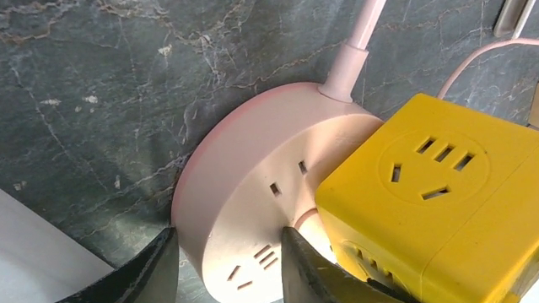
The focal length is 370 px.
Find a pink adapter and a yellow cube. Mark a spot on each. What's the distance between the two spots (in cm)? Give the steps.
Pink adapter: at (271, 151), depth ≈ 11.8 cm
Yellow cube: at (452, 200), depth ≈ 10.5 cm
Difference across the image ≈ 5.4 cm
Depth difference = 11.8 - 10.5 = 1.3 cm
Distance = sqrt(difference across the image^2 + depth difference^2) = sqrt(5.4^2 + 1.3^2) = 5.6 cm
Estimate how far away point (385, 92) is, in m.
0.177
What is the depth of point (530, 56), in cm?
23.7
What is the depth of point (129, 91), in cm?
11.1
